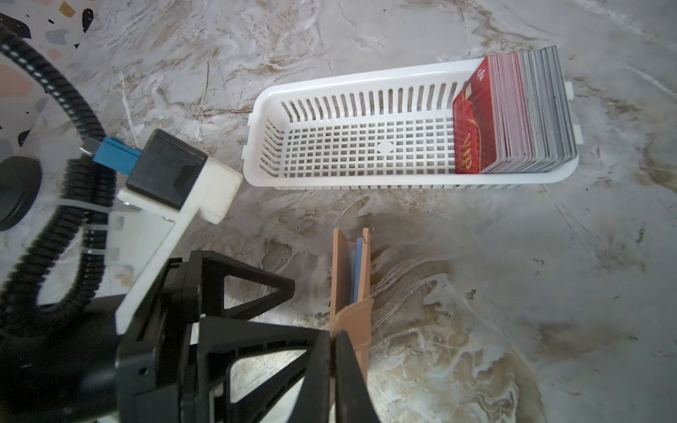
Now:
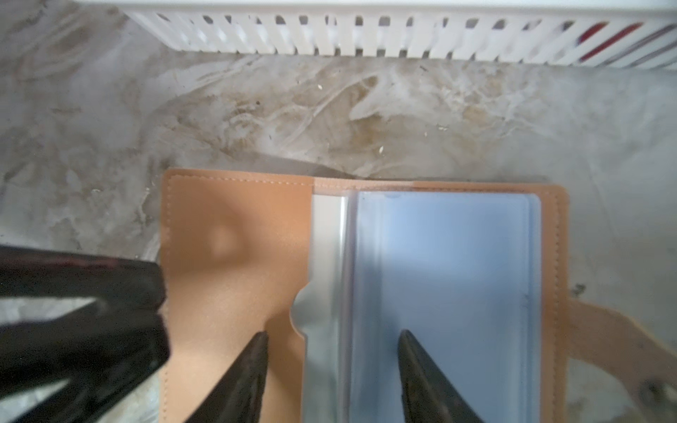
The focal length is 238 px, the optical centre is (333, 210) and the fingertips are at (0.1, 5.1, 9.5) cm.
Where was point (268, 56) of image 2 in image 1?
[319, 190]
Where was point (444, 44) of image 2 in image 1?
[396, 182]
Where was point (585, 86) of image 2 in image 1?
[463, 196]
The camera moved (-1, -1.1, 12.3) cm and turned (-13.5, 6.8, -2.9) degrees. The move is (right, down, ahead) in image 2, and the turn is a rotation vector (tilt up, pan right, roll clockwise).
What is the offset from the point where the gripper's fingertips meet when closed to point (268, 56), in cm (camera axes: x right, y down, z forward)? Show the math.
Same point in image 1: (319, 190)
Lens distortion: small, but non-square pixels can throw off triangulation
Depth by eye ~ 11.5 cm
Right of the camera ~ -3.1 cm
Down from the camera ~ -7.0 cm
From the fingertips = (right, down, depth) - fingertips = (-3.1, -7.0, 11.5) - (0.1, 5.1, 9.5) = (-3.2, -12.1, 2.0) cm
Would closing now pinch that exact spot? no
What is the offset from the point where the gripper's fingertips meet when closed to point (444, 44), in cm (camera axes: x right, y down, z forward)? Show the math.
Same point in image 1: (396, 182)
Lens distortion: small, but non-square pixels can throw off triangulation
Depth by eye ~ 9.5 cm
Right of the camera ~ 4.4 cm
Down from the camera ~ -6.2 cm
From the fingertips = (right, down, depth) - fingertips = (4.4, -6.2, 9.5) - (0.1, 5.1, 9.5) = (4.3, -11.3, 0.0) cm
Would closing now pinch that exact spot? no
